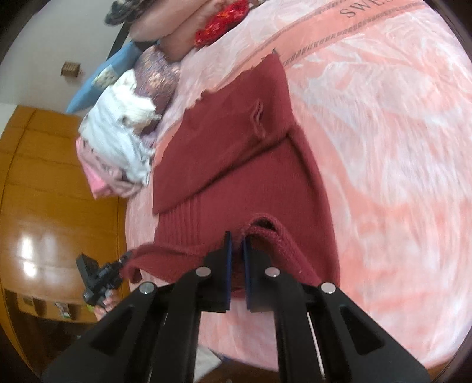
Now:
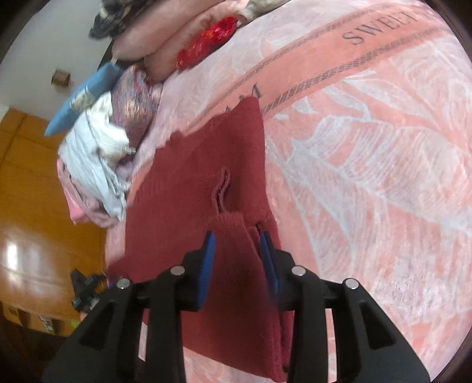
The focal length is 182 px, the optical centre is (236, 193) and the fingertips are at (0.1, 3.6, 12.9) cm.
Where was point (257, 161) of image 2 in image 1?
[284, 91]
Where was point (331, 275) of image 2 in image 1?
[350, 159]
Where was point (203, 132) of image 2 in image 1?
[235, 84]
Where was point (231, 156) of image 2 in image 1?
[262, 92]
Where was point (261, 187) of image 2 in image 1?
[289, 108]
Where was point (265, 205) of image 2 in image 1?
[293, 119]
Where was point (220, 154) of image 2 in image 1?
[252, 93]
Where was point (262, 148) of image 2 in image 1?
[286, 85]
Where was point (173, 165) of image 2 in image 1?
[205, 115]
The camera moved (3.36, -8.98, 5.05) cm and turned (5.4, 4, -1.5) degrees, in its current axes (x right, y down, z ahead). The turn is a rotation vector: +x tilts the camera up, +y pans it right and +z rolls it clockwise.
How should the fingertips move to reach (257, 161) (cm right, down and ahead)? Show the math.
In image 1: (284, 91)
Lens distortion: too large to triangulate
Depth by eye ≈ 19.6 cm
Right of the camera = (x − centre x) × depth / focal length = (257 − 236) × 19.6 / 182 = 2.3 cm
Down from the camera = (y − centre y) × depth / focal length = (161 − 193) × 19.6 / 182 = -3.4 cm
Offset = (right, down, depth) − fingertips = (2.3, -3.4, 19.6) − (0.1, 3.6, 12.9) = (2.2, -7.0, 6.7) cm
Between the fingers? no
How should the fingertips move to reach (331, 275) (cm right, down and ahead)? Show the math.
In image 1: (350, 159)
Lens distortion: too large to triangulate
Depth by eye ≈ 13.2 cm
Right of the camera ≈ 8.3 cm
Down from the camera ≈ 7.2 cm
Offset = (right, down, depth) − fingertips = (8.3, 7.2, 13.2) − (0.1, 3.6, 12.9) = (8.2, 3.6, 0.3) cm
Between the fingers? no
